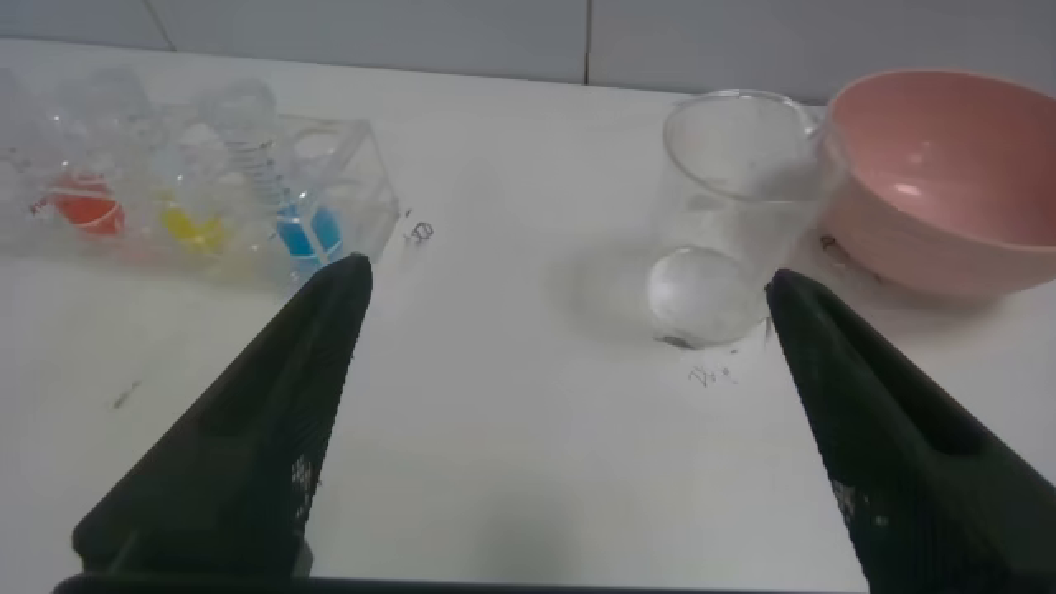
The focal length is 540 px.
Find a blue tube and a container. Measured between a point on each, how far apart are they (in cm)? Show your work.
Blue tube: pixel (294, 197), depth ≈ 26.9 cm
Container: pixel (730, 207), depth ≈ 22.6 cm
Offset across the image ≈ 20.3 cm
Depth offset = 26.9 - 22.6 = 4.3 cm
Straight-line distance = √(offset across the image² + depth offset²) = √(20.3² + 4.3²) = 20.8 cm
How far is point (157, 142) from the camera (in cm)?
27.3
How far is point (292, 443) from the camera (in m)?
0.082
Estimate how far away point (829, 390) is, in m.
0.095
